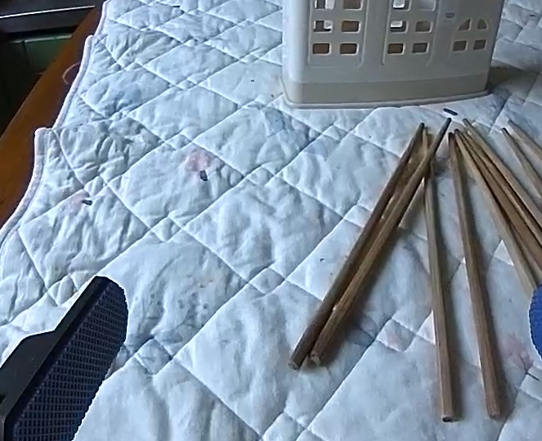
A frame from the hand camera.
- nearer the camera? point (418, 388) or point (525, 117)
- Point (418, 388).
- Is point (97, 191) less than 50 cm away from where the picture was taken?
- Yep.
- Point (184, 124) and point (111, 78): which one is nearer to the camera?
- Point (184, 124).
